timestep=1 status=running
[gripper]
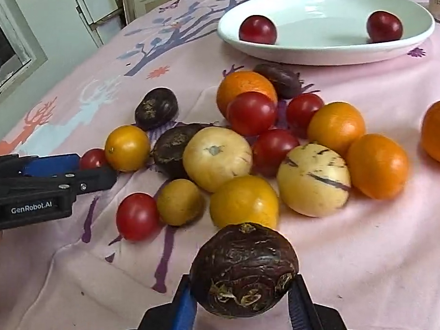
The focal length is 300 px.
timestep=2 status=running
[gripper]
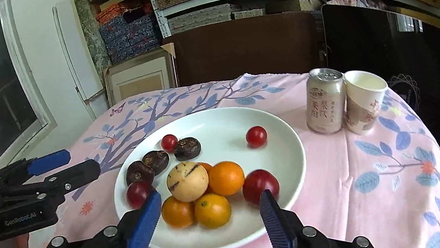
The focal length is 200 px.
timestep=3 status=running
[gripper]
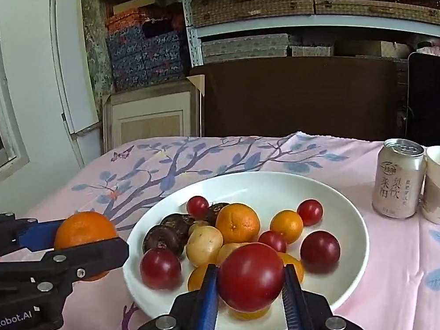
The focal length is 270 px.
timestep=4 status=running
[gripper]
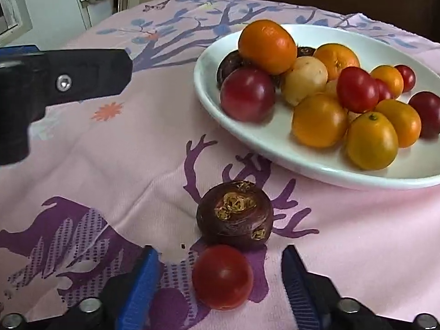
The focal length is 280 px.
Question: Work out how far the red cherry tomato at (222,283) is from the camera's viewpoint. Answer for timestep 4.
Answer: approx. 11.5 cm

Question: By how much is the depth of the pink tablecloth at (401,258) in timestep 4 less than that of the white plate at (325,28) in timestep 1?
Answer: 16.6 cm

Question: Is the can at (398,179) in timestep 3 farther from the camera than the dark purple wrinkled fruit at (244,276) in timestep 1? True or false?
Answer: true

